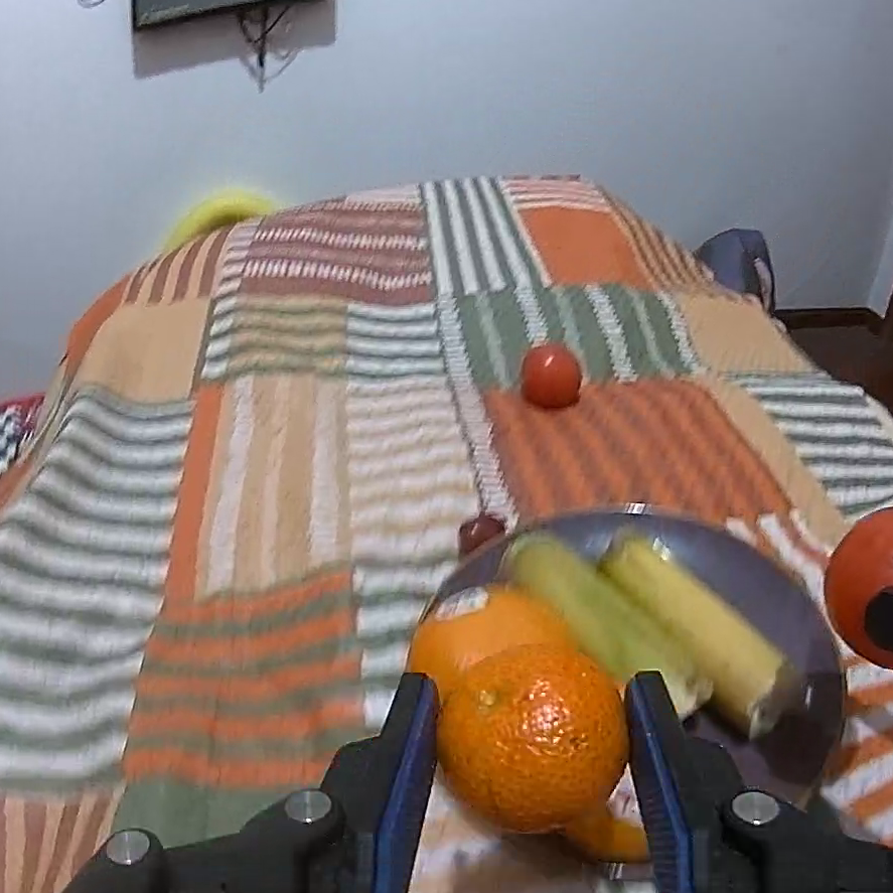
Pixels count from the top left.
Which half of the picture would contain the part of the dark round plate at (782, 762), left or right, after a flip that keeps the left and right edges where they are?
right
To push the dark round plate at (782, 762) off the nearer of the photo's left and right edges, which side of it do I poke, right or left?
left
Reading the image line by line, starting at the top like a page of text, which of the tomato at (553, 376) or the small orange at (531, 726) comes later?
the small orange
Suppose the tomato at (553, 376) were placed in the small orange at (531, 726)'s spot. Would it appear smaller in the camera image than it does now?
no
